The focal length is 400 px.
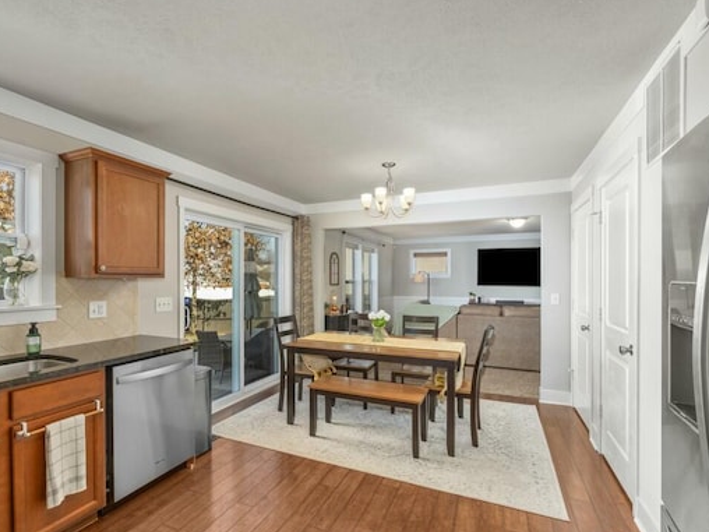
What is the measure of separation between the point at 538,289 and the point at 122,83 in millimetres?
8776

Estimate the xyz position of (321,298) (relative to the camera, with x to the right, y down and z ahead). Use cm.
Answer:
(-49, 47, 566)

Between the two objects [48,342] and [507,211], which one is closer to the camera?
[48,342]

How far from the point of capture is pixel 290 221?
216 inches

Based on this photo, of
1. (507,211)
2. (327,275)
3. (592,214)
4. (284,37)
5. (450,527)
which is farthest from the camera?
(327,275)

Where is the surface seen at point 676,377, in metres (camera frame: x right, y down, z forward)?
(0.95, 0.33, 1.24)

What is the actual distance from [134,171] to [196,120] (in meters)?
0.56

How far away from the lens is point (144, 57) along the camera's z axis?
1965mm

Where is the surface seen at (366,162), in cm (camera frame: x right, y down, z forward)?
(10, -97, 378)

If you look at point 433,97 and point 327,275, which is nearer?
point 433,97

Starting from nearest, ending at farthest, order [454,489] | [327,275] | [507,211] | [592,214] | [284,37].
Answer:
[284,37], [454,489], [592,214], [507,211], [327,275]

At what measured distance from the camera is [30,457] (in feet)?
5.76

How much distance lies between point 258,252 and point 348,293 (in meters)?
2.72

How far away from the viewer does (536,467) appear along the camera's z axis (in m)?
2.95

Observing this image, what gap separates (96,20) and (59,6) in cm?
14

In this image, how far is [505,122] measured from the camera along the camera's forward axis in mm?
2945

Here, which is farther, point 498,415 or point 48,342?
point 498,415

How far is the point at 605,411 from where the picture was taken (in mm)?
3070

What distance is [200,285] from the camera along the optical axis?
3.99 metres

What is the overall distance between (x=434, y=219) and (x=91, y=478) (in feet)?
13.9

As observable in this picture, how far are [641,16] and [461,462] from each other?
9.26 feet

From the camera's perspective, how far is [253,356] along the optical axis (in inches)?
188

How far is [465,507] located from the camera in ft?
7.86
